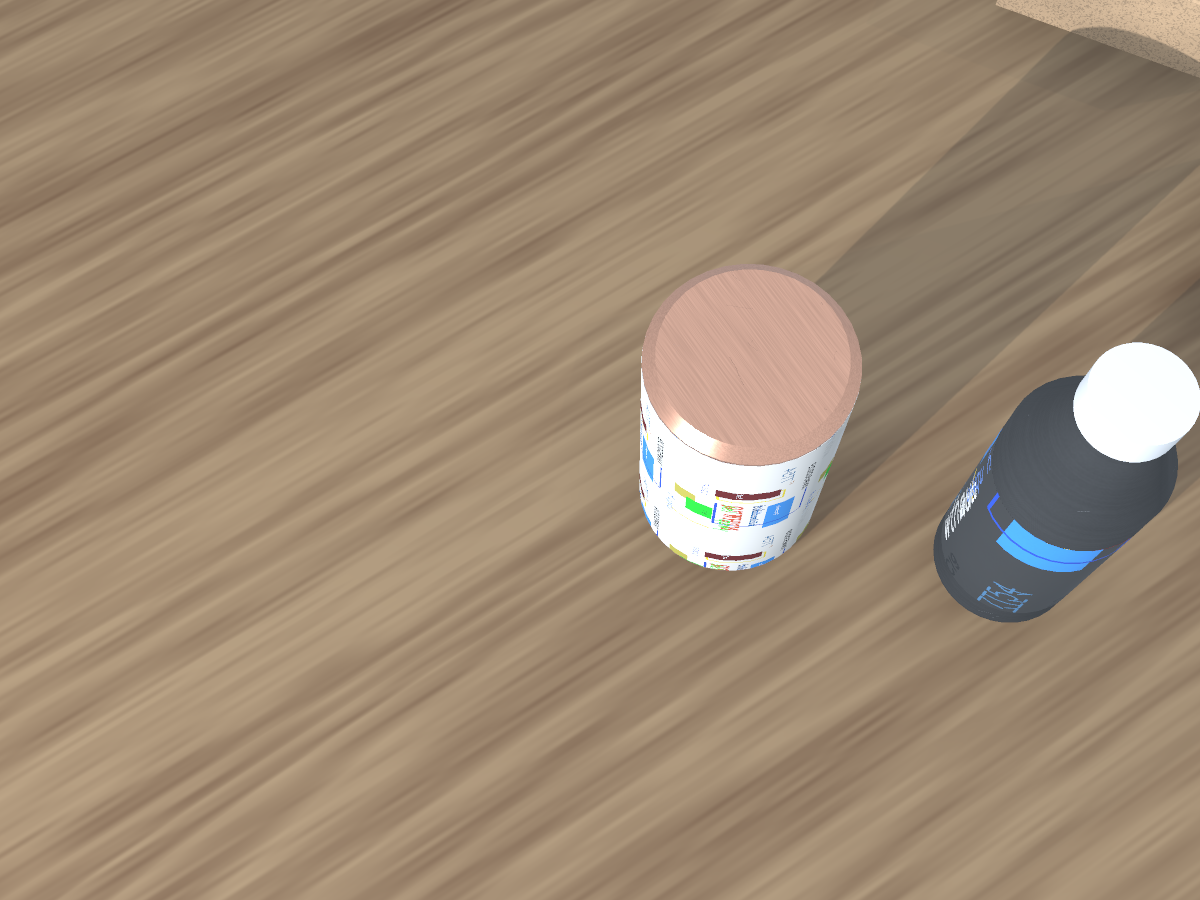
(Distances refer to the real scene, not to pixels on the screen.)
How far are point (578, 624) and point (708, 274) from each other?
0.495 feet

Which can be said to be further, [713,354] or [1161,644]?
[1161,644]

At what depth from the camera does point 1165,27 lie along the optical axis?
578 mm

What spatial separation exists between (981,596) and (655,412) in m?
0.15

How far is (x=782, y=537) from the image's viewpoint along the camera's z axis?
496 millimetres

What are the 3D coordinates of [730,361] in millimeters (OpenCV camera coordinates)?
(39, -26, 421)

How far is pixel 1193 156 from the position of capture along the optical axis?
58.2cm

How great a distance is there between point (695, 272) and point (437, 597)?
16.6cm

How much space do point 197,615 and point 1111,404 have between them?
327 millimetres

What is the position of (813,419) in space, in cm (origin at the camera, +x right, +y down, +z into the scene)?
(6.2, -0.9, 41.4)

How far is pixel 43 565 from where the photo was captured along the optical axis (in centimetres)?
53.1

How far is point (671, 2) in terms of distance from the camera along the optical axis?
2.015 feet

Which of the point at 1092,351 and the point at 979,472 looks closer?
the point at 979,472

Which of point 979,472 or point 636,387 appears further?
point 636,387

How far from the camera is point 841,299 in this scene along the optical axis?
1.846ft

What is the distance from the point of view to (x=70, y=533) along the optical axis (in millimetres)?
535

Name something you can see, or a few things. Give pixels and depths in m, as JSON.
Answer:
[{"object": "can", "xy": [742, 412], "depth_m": 0.415}]

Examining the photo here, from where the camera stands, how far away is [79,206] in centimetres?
58.5
